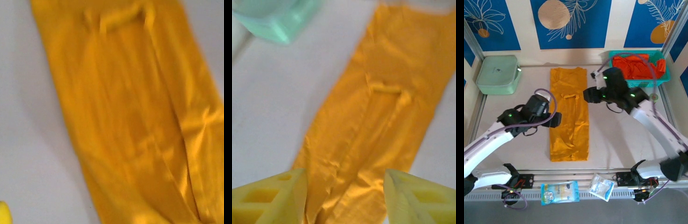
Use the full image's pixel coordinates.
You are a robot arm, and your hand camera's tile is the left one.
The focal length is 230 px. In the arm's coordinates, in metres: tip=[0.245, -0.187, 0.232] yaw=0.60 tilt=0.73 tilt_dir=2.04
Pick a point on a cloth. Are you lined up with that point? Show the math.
Cloth: pixel (139, 133)
Where the gripper would land if lowered straight down: (107, 198)
Gap right in the image ≈ 0.043 m
Gap up in the image ≈ 0.087 m
Image right, in the arm's axes = (cos(yaw), sin(yaw)) = (cos(0.60), sin(0.60)) = (0.825, 0.565)
Image up, in the arm's axes = (-sin(yaw), cos(yaw)) = (-0.565, 0.825)
Move = gap right × image right + gap up × image up = 0.043 × (0.825, 0.565) + 0.087 × (-0.565, 0.825) = (-0.014, 0.096) m
Goal = tip + move = (0.245, -0.187) + (-0.014, 0.096) = (0.231, -0.091) m
Distance to move = √((-0.014)² + 0.096²) = 0.097 m
Lined up (within 0.02 m)? 0.097 ≥ 0.02, so no
